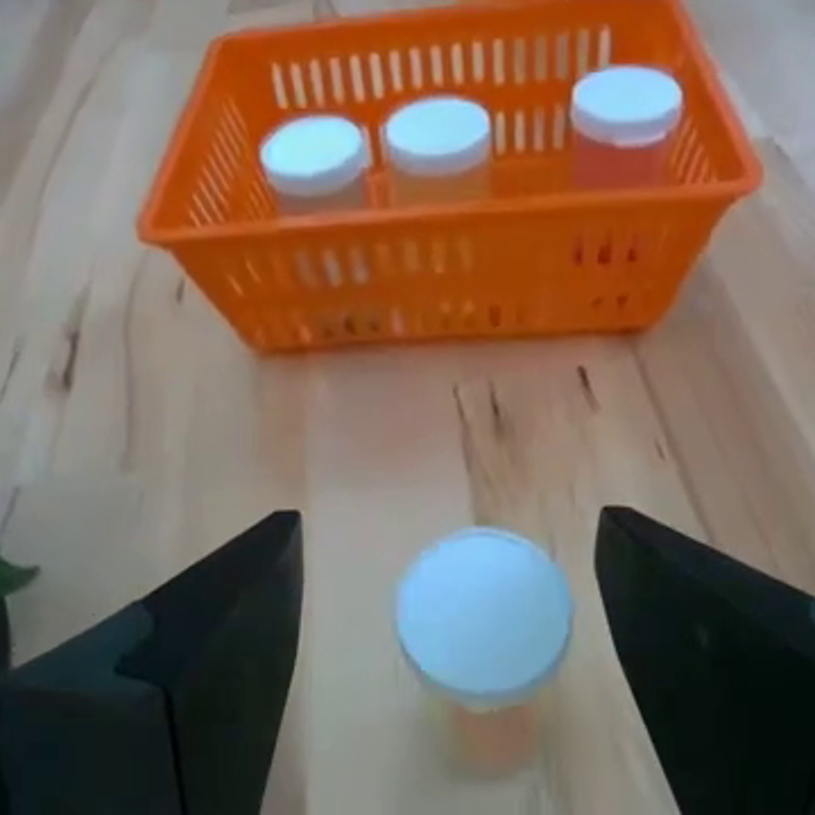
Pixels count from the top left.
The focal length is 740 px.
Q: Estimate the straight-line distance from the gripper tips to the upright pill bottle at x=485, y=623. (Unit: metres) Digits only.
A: 0.012
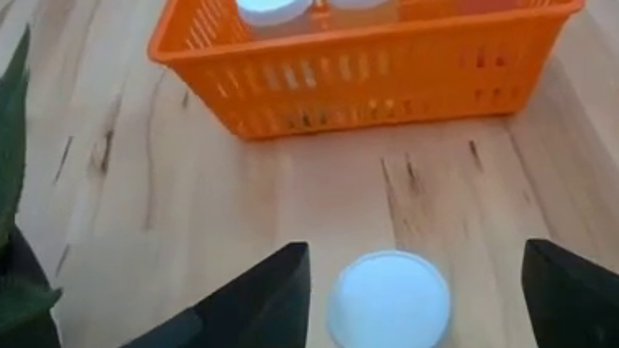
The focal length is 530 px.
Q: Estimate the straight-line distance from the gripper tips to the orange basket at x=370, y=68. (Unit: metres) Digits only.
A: 0.101
